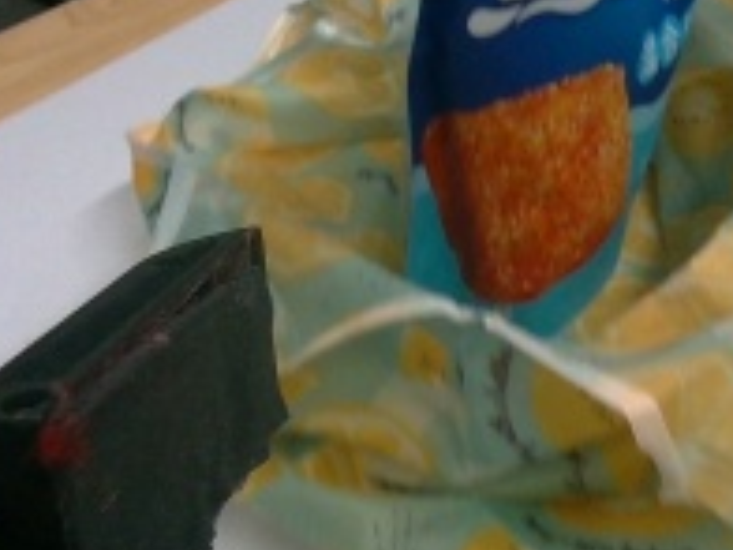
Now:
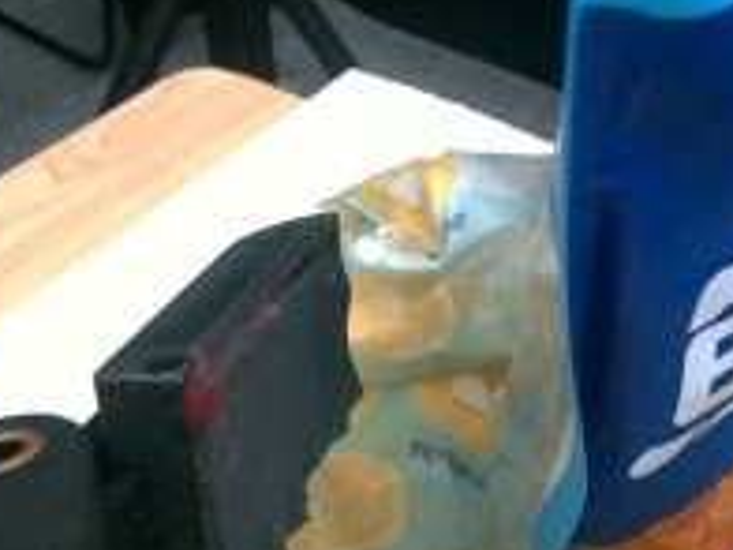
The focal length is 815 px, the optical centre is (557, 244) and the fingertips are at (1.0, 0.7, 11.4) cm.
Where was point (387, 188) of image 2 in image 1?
[345, 0]
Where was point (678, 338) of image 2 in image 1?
out of view
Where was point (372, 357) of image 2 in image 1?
[330, 113]
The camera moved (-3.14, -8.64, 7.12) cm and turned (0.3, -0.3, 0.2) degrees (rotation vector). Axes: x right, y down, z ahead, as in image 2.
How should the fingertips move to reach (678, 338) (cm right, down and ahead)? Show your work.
Same point in image 1: out of view, so can't triangulate
Estimated depth ~ 11.1 cm
Right of the camera = (x - centre x) * depth / focal length = (678 - 557) * 11.1 / 815 = 1.6 cm
Down from the camera = (y - centre y) * depth / focal length = (338 - 244) * 11.1 / 815 = 1.3 cm
From the fingertips = (right, down, depth) - fingertips = (1.6, 1.3, 11.1) - (1.0, 0.7, 11.4) = (0.6, 0.6, -0.3) cm
Between the fingers? yes
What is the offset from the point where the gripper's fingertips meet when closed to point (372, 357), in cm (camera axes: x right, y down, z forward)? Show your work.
Same point in image 1: (330, 113)
Lens distortion: small
Corrected for the turn = (330, 113) rotated by (-0.3, 0.3, -0.2) degrees = (334, 118)
Shift in y = 118 - 357 = -239 px
Pixels from centre = 118 - 244 = -126 px
Depth = (focal length * move down - pixels from centre * move ahead) / shift = (815 * (-8.64) - (-126) * 7.12) / (-239) = (-7041.6 - (-897.12)) / (-239) = -6144.48 / (-239) = 25.7 cm
Right of the camera = (x - centre x) * depth / focal length = (372 - 557) * 25.7 / 815 = -5.8 cm
Down from the camera = (y - centre y) * depth / focal length = (357 - 244) * 25.7 / 815 = 3.6 cm
From the fingertips = (right, down, depth) - fingertips = (-5.8, 3.6, 25.7) - (1.0, 0.7, 11.4) = (-6.8, 2.9, 14.3) cm
Between the fingers? no
